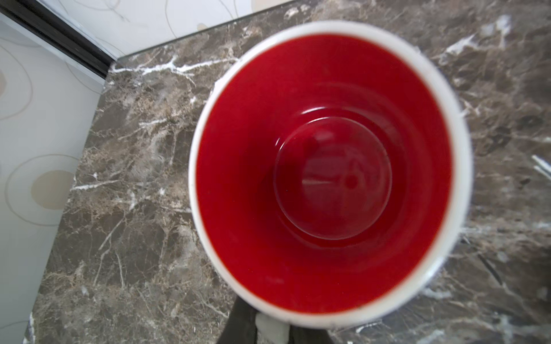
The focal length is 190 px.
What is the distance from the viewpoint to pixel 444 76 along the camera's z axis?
14.6 centimetres

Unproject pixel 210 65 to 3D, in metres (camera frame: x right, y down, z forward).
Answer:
(-0.077, -0.121, 0.236)

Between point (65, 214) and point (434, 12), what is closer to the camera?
point (434, 12)

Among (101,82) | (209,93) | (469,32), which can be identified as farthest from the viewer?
(101,82)

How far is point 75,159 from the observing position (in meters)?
0.33

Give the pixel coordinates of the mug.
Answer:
(327, 166)

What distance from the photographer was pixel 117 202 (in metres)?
0.23

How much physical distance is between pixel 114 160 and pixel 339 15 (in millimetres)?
310

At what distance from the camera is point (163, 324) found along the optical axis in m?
0.17

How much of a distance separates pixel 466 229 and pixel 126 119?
1.203 ft

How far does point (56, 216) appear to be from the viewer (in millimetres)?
302

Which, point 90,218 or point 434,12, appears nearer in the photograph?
point 434,12

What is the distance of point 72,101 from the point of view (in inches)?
12.84

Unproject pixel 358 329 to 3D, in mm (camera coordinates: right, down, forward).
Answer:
(55, 95, 124)

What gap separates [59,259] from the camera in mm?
237

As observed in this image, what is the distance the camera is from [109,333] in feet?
0.61

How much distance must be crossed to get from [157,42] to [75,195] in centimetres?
25.0

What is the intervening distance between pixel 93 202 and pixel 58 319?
12.1 centimetres
